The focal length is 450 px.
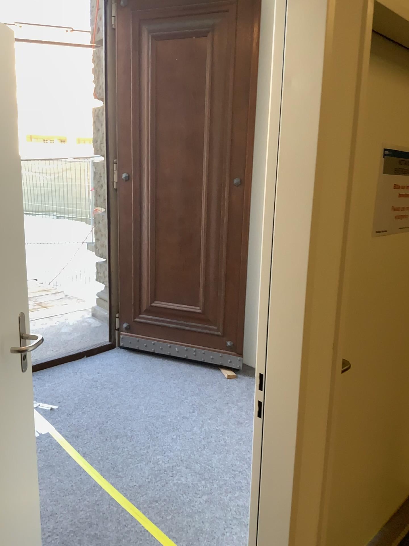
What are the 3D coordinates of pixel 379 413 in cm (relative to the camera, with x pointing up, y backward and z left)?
(-60, -185, -72)

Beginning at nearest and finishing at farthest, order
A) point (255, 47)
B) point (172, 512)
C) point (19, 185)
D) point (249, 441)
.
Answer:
point (19, 185) → point (172, 512) → point (249, 441) → point (255, 47)

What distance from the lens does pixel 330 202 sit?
1.12 metres

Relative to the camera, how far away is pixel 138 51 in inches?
136

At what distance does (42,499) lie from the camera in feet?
7.21

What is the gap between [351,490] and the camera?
1801 mm

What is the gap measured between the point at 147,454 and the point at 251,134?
221cm

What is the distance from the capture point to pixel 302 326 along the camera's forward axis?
1.10 meters

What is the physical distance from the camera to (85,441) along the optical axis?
266cm

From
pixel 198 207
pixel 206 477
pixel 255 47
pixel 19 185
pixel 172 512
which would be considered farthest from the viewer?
pixel 198 207

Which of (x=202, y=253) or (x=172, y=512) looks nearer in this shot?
(x=172, y=512)

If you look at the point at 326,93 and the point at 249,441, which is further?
the point at 249,441

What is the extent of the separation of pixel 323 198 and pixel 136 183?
277 centimetres

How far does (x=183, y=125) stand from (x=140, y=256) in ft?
3.59

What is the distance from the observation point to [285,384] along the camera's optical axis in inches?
45.6

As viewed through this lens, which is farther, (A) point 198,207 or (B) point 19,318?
(A) point 198,207

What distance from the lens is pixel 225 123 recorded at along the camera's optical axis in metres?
3.29

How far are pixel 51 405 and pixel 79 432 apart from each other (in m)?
0.40

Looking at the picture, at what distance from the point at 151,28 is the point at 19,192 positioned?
2.45 m

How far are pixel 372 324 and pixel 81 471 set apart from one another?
5.66 ft

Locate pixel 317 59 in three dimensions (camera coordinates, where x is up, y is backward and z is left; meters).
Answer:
(0.45, -0.98, -0.25)

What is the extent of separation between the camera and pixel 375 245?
5.07 ft

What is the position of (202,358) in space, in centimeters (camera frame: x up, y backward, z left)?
(-75, -371, 1)
